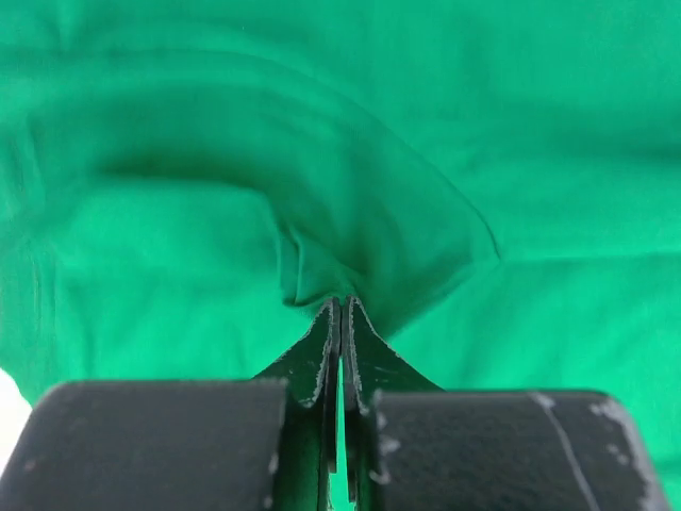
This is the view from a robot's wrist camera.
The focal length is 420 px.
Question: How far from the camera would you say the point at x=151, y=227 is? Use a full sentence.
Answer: The point at x=151, y=227 lies at roughly 17.1 cm from the camera.

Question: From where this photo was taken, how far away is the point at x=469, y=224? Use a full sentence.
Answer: The z-distance from the camera to the point at x=469, y=224 is 16.6 cm.

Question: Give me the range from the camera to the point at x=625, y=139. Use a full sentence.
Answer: Along the camera's viewing axis, the point at x=625, y=139 is 14.5 cm out.

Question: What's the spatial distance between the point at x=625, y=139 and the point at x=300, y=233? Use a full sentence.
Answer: Going straight from the point at x=625, y=139 to the point at x=300, y=233 covers 12.4 cm.

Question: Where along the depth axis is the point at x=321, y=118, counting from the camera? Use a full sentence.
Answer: By my estimate, the point at x=321, y=118 is 15.8 cm from the camera.

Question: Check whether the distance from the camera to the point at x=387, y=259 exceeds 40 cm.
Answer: Nope

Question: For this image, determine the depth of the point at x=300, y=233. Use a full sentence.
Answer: The depth of the point at x=300, y=233 is 17.1 cm.

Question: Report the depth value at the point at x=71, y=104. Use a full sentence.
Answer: The depth of the point at x=71, y=104 is 16.1 cm.

